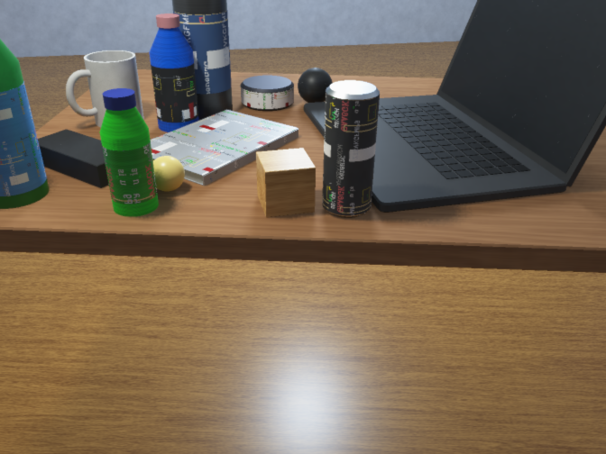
Q1. Figure out whether pixel [236, 77] or the can located at [349, 147] is nearer the camera.
A1. The can located at [349, 147].

Q2. What distance separates the ball located at [168, 173] from the camera?
A2. 63.2cm.

Q3. What is the distance between the camera and the book located at [221, 144]?
A3. 74.3cm.

Q4. Is the separation between pixel [319, 233] and the camera under 130cm? (yes/no)
A4. Yes.

Q5. which one is more distant pixel [222, 447] or pixel [341, 87]
A5. Pixel [222, 447].

Q6. Is pixel [41, 444] further away from the camera than pixel [584, 117]? (yes/no)
A6. Yes.

Q7. Find the depth of pixel [100, 151].
A7. 68.0cm.

Q8. Between the ball located at [168, 173] and the can located at [349, 147], how far is it?
A8. 20.6cm.

